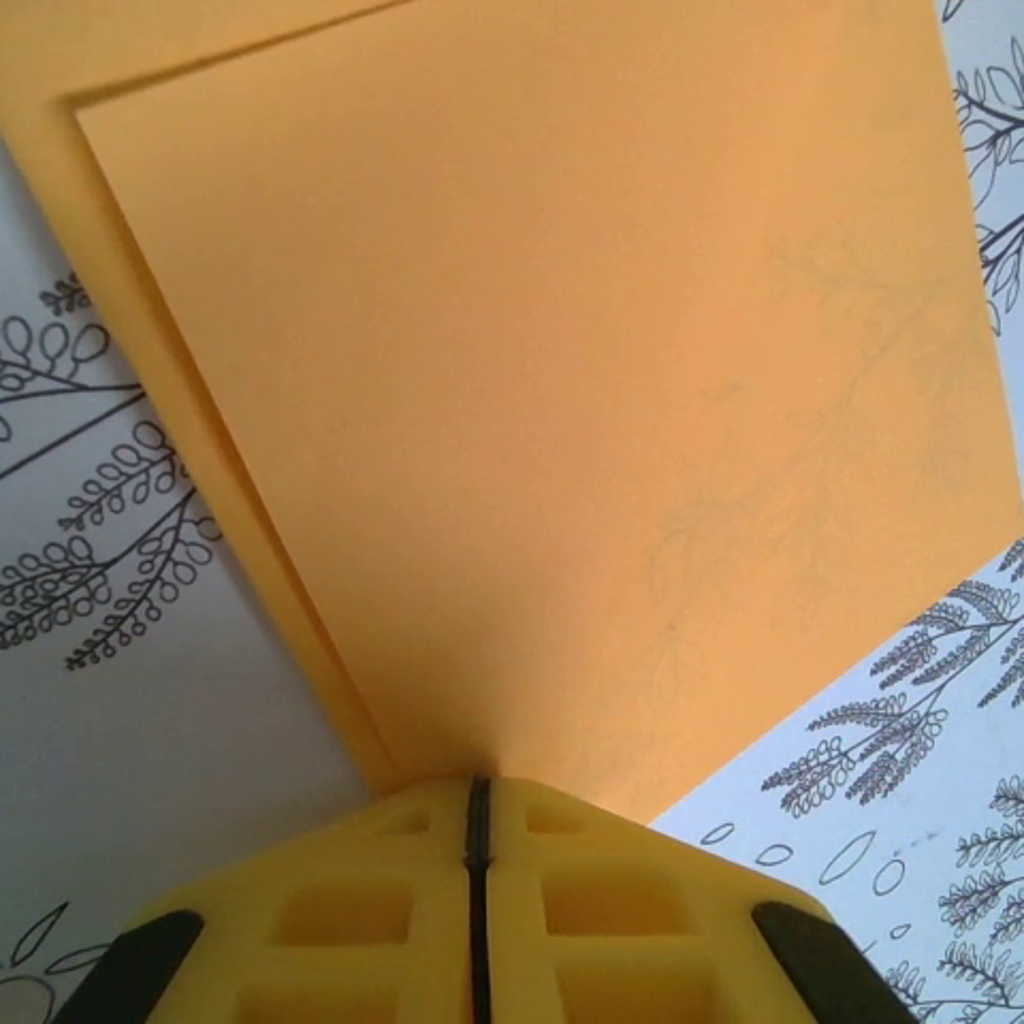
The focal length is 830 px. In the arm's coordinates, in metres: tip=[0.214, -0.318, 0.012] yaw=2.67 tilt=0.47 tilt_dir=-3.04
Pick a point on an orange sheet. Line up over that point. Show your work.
Orange sheet: pixel (572, 310)
Spot straight below the gripper: (473, 815)
Offset right in the picture ≈ 0.010 m
Offset up in the picture ≈ 0.056 m
Picture right, in the arm's axes = (cos(yaw), sin(yaw)) = (cos(2.67), sin(2.67)) = (-0.891, 0.454)
Picture up, in the arm's axes = (-sin(yaw), cos(yaw)) = (-0.454, -0.891)
Move = offset right × picture right + offset up × picture up = 0.010 × (-0.891, 0.454) + 0.056 × (-0.454, -0.891) = (-0.034, -0.045) m
New position = tip + move = (0.214, -0.318) + (-0.034, -0.045) = (0.180, -0.363) m
Distance to move = √((-0.034)² + (-0.045)²) = 0.056 m
Lined up before moving (within 0.02 m)? 0.056 ≥ 0.02, so no
